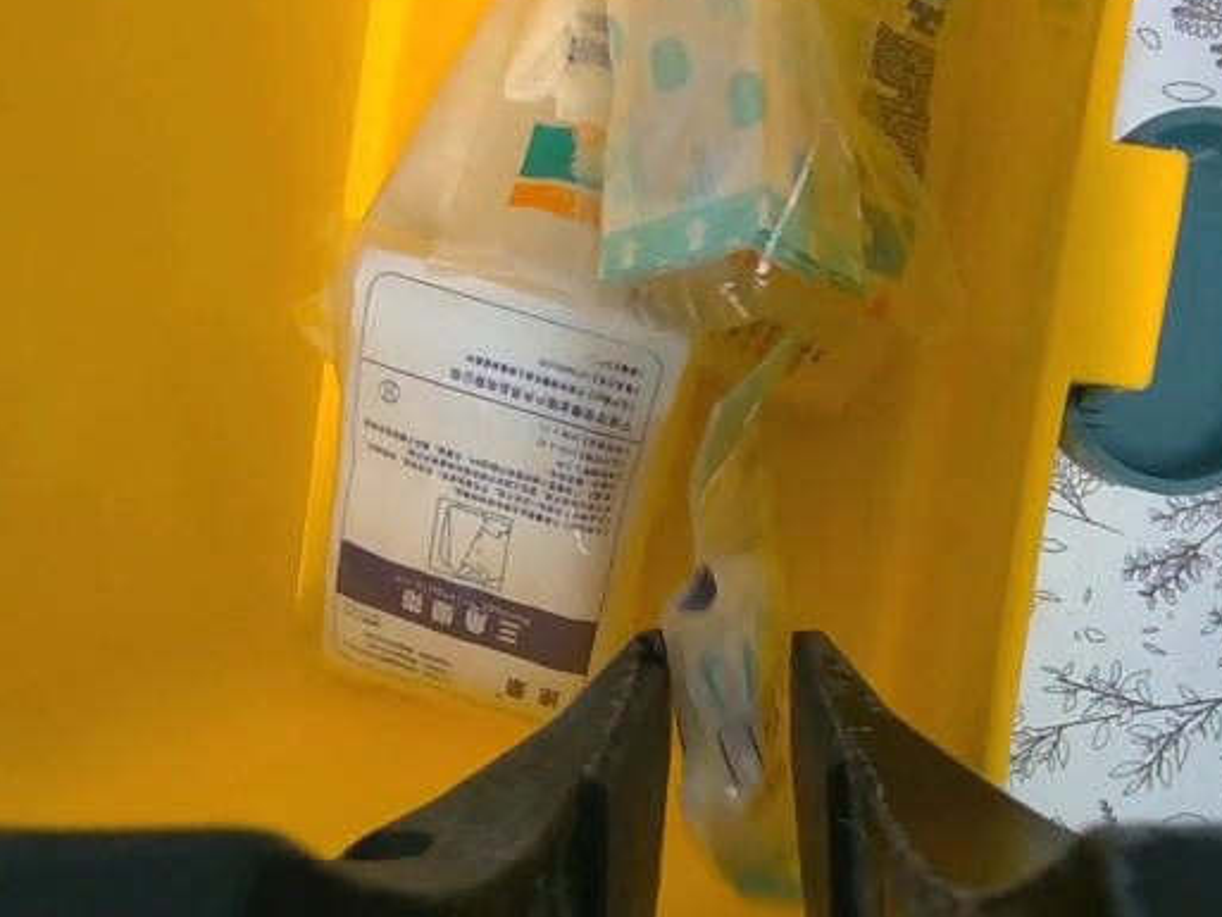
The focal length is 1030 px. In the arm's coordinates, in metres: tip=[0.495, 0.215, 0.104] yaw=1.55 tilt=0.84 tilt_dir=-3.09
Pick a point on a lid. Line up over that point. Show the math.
Lid: pixel (1175, 434)
Going straight down, the gripper lands at: (728, 654)
Error right in the picture ~ 0.095 m
Error up in the picture ~ 0.037 m
Picture right, in the arm's axes = (cos(yaw), sin(yaw)) = (cos(1.55), sin(1.55)) = (0.021, 1.000)
Picture up, in the arm's axes = (-sin(yaw), cos(yaw)) = (-1.000, 0.021)
Move = error right * picture right + error up * picture up = 0.095 * (0.021, 1.000) + 0.037 * (-1.000, 0.021) = (-0.035, 0.096) m
Target = tip + move = (0.495, 0.215) + (-0.035, 0.096) = (0.460, 0.311) m
Distance to move = sqrt((-0.035)**2 + 0.096**2) = 0.102 m
Lined up before the move (within 0.02 m)? 0.102 >= 0.02, so no
